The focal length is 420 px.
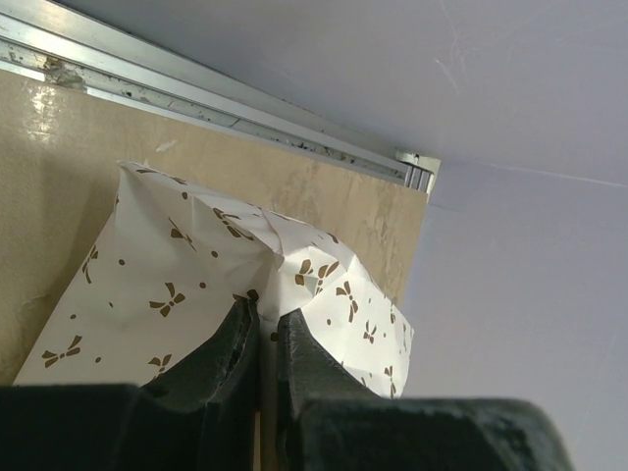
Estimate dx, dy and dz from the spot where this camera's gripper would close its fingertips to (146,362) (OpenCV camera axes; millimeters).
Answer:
(-53, 26, 20)

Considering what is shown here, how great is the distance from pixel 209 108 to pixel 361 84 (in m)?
0.105

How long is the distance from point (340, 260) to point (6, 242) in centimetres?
15.2

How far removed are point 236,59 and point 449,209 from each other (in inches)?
15.80

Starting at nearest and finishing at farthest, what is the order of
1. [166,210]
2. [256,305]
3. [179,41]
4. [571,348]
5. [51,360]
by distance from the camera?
[256,305] < [166,210] < [51,360] < [179,41] < [571,348]

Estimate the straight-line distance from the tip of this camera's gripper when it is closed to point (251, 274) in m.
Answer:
0.014

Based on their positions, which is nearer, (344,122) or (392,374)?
(392,374)

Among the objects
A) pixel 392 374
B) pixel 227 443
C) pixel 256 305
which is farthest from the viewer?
pixel 392 374

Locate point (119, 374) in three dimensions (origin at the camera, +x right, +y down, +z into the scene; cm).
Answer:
(-8.1, 5.8, 17.1)

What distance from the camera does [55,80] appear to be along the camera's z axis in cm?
20.1

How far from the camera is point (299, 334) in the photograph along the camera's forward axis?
110 mm

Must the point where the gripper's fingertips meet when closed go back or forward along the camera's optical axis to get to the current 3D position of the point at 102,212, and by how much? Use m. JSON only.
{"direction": "forward", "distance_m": 0.071}

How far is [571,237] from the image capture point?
19.86 inches

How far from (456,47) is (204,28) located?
13.2 centimetres

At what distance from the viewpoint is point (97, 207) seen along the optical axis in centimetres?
21.6

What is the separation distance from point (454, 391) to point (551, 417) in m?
0.113

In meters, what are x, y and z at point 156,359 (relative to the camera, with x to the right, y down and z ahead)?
(-0.064, 0.050, 0.166)

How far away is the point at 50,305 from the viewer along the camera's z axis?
207 millimetres

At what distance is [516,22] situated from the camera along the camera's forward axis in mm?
168

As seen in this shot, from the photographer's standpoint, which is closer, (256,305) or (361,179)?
(256,305)

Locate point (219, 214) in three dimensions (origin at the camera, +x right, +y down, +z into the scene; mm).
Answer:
(-35, -8, 152)

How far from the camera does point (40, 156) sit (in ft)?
0.616

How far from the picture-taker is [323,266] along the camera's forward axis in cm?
16.5

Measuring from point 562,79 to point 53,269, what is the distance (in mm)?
274

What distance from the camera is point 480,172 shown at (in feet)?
1.859

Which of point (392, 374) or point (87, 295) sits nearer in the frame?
point (87, 295)

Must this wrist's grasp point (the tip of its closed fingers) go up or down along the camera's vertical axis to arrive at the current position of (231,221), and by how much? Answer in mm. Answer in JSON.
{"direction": "up", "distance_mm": 30}
